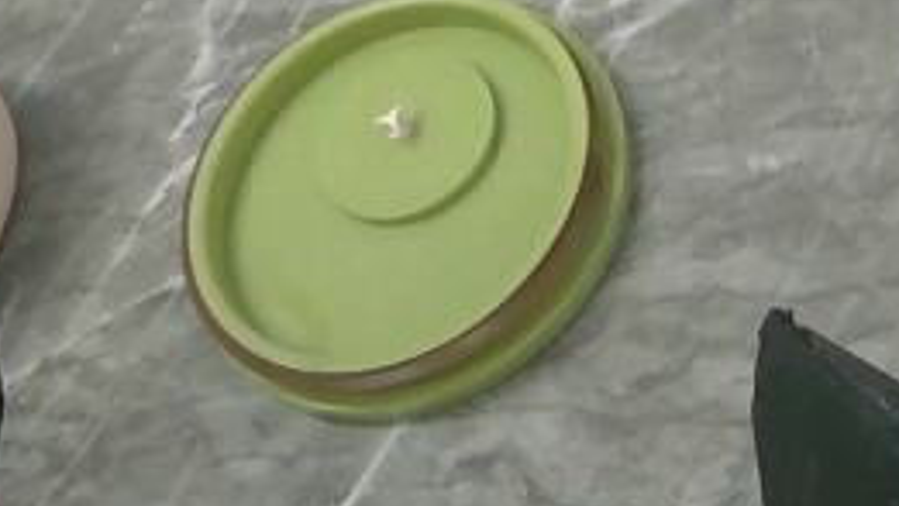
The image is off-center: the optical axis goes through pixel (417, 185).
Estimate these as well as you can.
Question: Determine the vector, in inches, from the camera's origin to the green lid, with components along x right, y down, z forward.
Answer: (-0.1, 0.1, 12.6)

